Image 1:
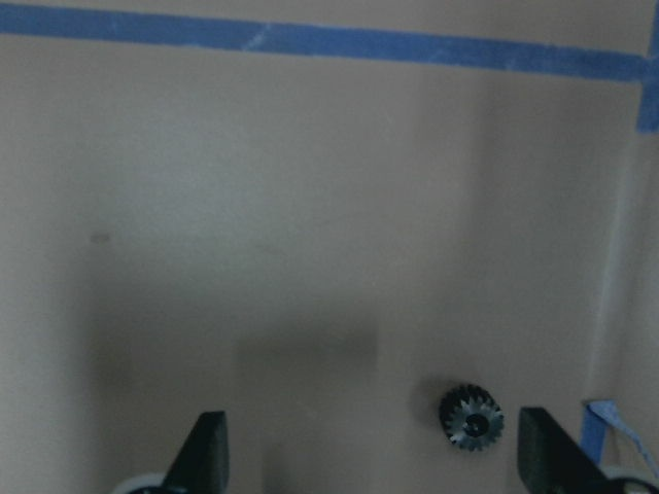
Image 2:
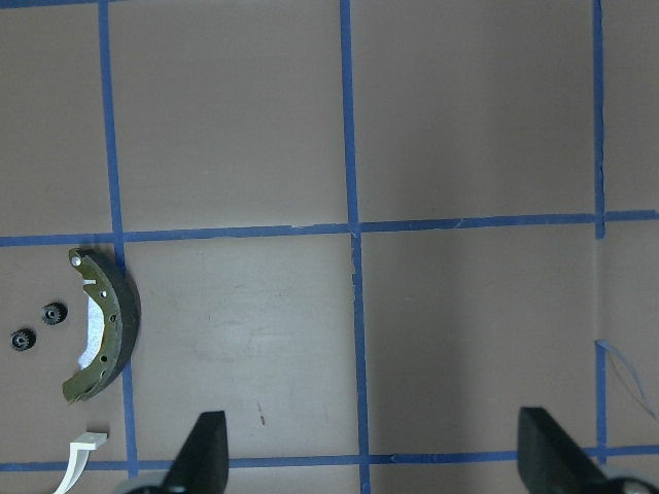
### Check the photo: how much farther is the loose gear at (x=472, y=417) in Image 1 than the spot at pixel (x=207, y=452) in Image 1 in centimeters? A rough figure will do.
about 7 centimeters

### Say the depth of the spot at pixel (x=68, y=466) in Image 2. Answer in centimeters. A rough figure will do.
about 49 centimeters

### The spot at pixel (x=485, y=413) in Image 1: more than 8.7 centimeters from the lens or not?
yes

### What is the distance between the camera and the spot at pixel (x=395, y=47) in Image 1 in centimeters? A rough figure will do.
about 17 centimeters

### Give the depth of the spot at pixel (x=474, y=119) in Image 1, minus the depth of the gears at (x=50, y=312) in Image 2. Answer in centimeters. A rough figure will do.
-32 centimeters

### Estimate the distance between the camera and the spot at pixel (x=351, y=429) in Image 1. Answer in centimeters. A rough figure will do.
about 19 centimeters

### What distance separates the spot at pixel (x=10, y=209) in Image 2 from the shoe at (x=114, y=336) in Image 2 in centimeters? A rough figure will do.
about 17 centimeters

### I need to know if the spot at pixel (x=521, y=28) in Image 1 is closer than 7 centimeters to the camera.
no

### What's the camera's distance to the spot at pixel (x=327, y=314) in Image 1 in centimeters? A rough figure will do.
about 18 centimeters

